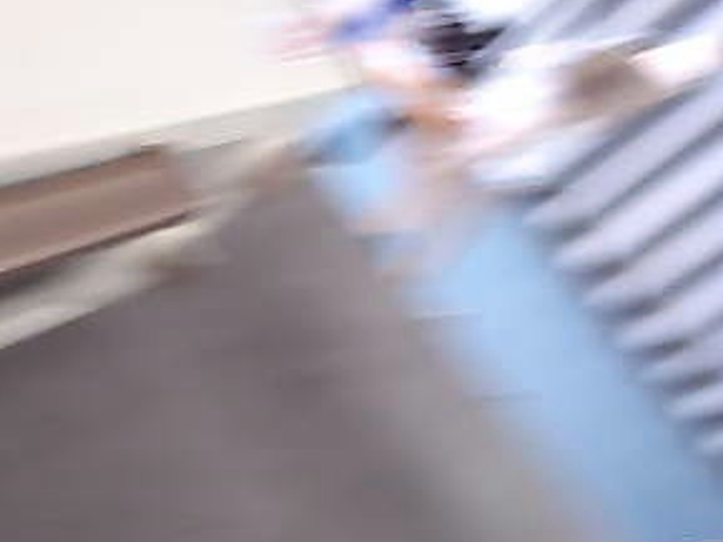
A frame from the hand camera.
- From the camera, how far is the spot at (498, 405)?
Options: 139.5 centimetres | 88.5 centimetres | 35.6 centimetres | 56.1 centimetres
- 88.5 centimetres
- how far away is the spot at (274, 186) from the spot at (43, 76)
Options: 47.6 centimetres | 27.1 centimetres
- 47.6 centimetres
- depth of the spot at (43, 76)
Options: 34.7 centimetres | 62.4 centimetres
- 34.7 centimetres
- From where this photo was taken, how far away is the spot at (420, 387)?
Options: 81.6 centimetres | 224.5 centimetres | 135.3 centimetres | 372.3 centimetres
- 81.6 centimetres
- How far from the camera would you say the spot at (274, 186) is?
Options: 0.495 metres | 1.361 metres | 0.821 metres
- 0.821 metres
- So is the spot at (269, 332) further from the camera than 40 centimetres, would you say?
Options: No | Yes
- Yes
